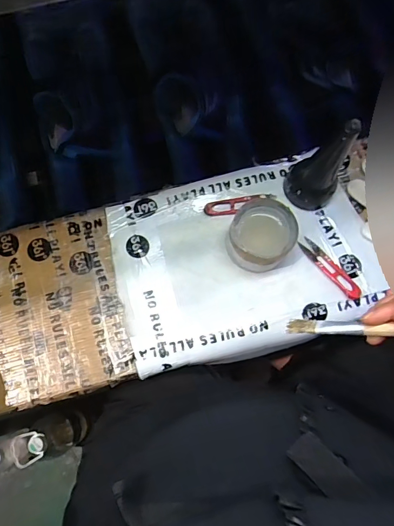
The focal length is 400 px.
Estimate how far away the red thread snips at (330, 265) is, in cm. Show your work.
Endpoints: (301, 240), (359, 298)
Actual size ≈ 11.3 cm
Apparent size = √((359 - 301)² + (298 - 240)²) = 82 px
Distance from the camera = focal length × actual size / apparent size = 400 × 11.3 / 82 = 55.1 cm
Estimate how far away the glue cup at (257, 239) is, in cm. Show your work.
Endpoints: (261, 197), (261, 273)
Actual size ≈ 10.0 cm
Apparent size = 273 - 197 = 76 px
Distance from the camera = focal length × actual size / apparent size = 400 × 10.0 / 76 = 52.6 cm
